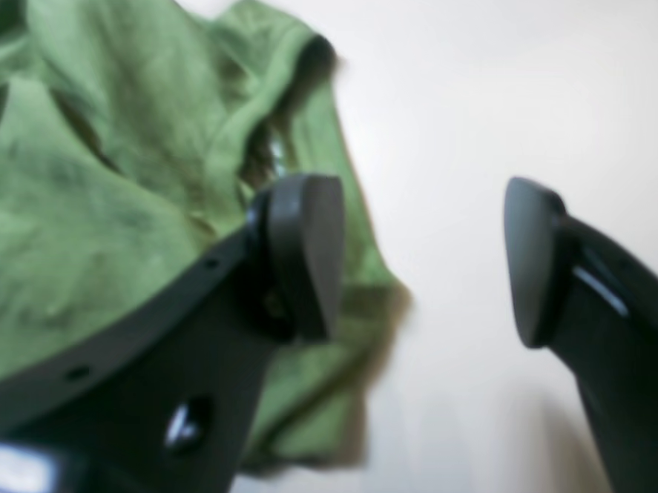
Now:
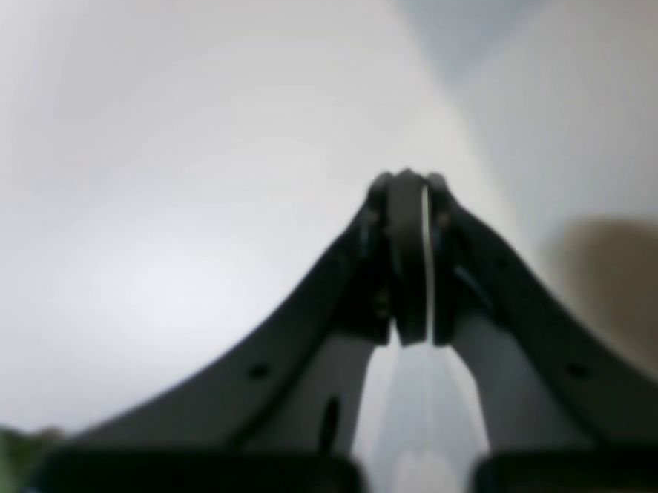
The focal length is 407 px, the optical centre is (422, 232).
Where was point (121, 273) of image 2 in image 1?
[386, 5]
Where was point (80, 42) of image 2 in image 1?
out of view
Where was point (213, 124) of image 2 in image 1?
out of view
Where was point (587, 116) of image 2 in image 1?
out of view
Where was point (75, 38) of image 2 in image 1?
out of view
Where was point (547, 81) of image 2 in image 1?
out of view
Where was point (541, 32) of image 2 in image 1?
out of view
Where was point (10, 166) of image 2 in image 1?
out of view
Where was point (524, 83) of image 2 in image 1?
out of view
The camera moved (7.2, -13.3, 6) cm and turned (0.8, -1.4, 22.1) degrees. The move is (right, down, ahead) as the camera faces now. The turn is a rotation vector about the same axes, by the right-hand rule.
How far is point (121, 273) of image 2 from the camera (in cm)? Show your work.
Match in image 1: (386, 5)
Lens distortion: small
With the camera's turn undone = (386, 5) rotated by (-0.8, 1.4, -22.1) degrees = (315, 41)
Parallax in y = 41 - 273 = -232 px
Pixels from centre = 41 - 232 = -191 px
Depth = (focal length * move down - pixels from centre * move ahead) / parallax = (407 * (-13.3) - (-191) * 6) / (-232) = (-5413.1 - (-1146)) / (-232) = -4267.1 / (-232) = 18.4 cm
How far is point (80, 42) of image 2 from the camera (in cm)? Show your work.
Match in image 1: out of view, so can't triangulate
Estimated depth ~ 21.5 cm
